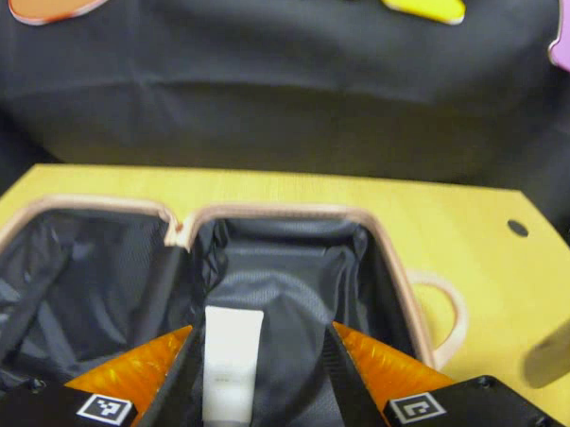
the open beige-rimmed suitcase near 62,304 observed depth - 21.5 centimeters.
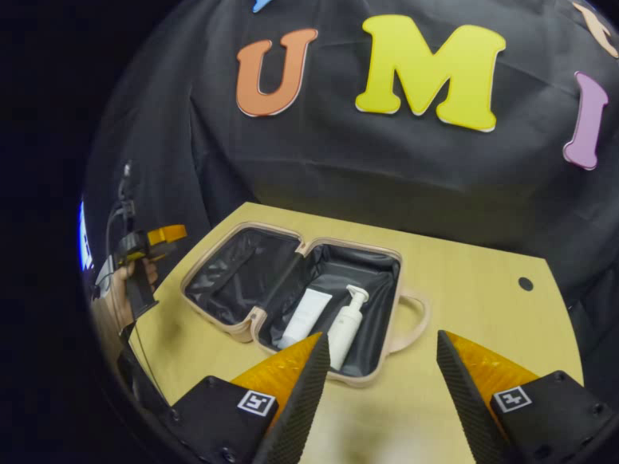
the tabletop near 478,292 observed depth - 46.5 centimeters.
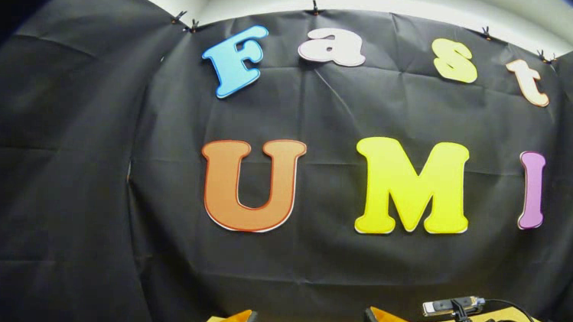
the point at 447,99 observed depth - 65.9 centimeters.
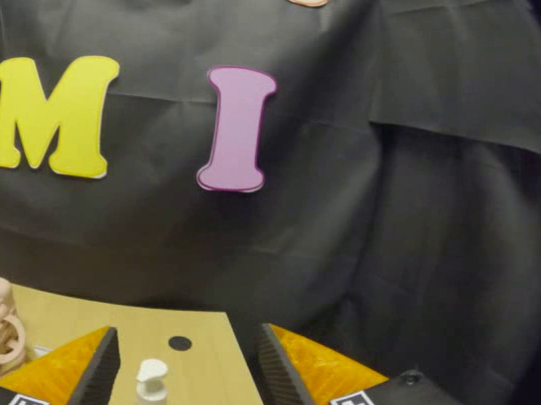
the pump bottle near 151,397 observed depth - 32.0 centimeters.
